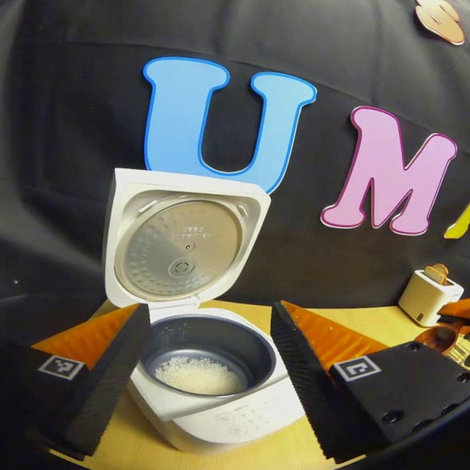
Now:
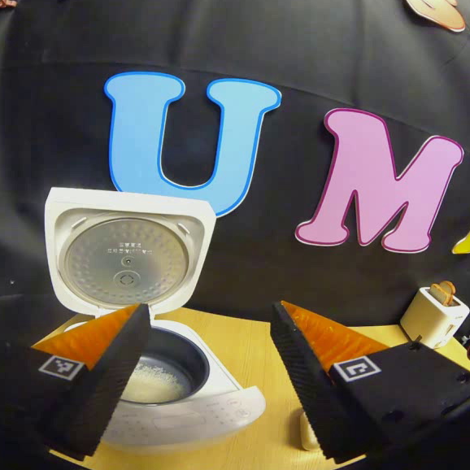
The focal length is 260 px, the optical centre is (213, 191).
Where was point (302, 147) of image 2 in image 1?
[329, 139]
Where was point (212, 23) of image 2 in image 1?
[254, 19]
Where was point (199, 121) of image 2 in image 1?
[237, 111]
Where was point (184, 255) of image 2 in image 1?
[238, 239]
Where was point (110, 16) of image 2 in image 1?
[148, 0]
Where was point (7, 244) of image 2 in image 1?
[12, 240]
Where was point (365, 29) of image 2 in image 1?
[383, 38]
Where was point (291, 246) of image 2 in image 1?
[315, 229]
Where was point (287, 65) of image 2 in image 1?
[320, 64]
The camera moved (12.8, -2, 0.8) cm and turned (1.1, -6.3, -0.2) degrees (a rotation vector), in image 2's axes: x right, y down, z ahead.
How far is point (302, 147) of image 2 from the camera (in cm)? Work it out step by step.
In image 1: (329, 139)
Lens distortion: too large to triangulate
Depth by eye: about 44.2 cm
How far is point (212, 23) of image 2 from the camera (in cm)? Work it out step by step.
In image 1: (254, 19)
Lens distortion: too large to triangulate
Depth by eye: about 39.3 cm
